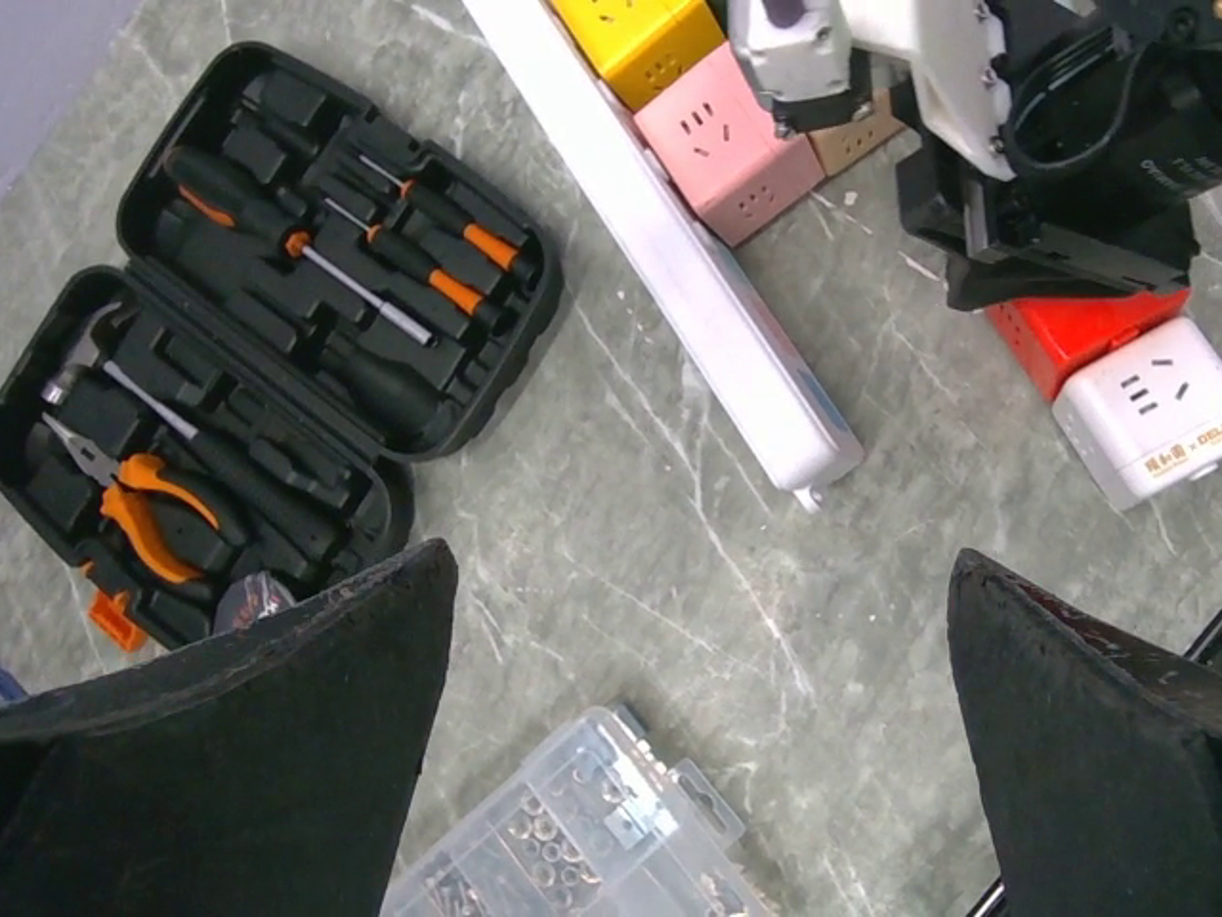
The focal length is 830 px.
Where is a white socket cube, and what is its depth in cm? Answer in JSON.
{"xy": [1159, 407], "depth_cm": 32.4}
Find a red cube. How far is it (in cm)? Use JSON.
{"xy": [1072, 329], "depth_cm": 32.9}
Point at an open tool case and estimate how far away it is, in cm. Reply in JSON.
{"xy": [272, 363], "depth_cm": 43.9}
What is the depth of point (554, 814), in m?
0.377
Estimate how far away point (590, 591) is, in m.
0.426
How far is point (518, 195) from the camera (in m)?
0.453
